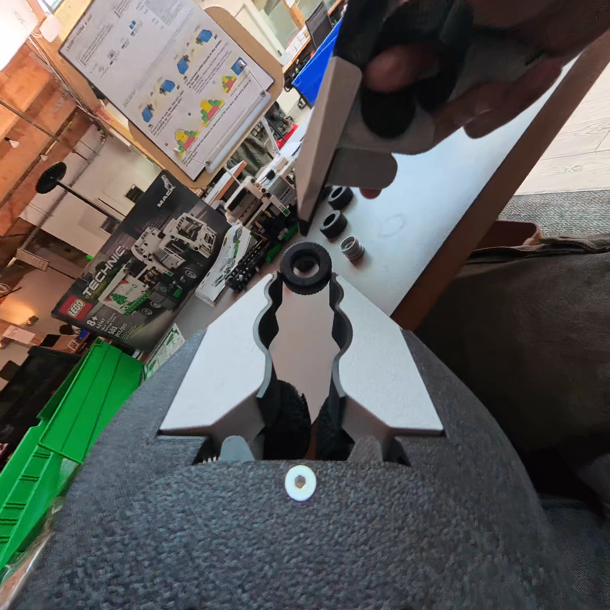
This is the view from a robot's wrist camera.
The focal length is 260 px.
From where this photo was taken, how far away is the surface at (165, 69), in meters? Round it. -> About 0.58 meters
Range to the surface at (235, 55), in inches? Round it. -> About 22 inches
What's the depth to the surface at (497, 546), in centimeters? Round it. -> About 4 centimeters
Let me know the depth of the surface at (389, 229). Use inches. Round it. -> About 9 inches
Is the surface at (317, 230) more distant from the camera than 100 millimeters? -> Yep
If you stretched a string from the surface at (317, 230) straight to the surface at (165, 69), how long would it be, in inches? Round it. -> About 24 inches
